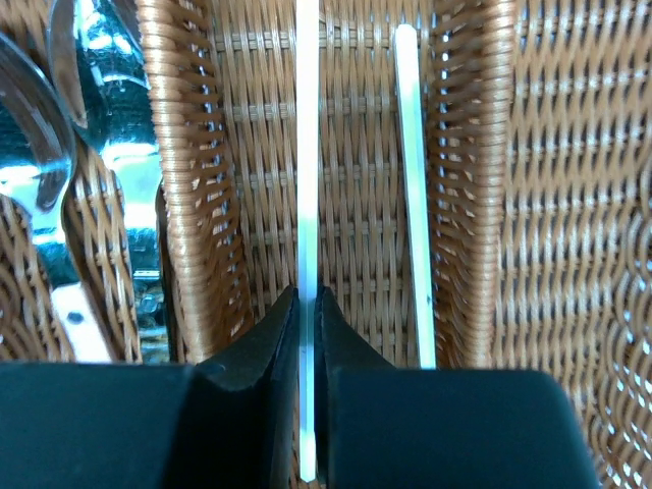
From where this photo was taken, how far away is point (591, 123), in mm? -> 161 millimetres, roughly.
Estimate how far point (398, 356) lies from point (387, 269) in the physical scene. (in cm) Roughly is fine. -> About 4 centimetres, straight-line.
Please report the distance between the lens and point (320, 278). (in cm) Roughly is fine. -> Estimated at 17 centimetres.
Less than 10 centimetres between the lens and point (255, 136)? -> No
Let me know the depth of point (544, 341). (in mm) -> That's 194 millimetres.
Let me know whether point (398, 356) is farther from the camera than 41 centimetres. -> No
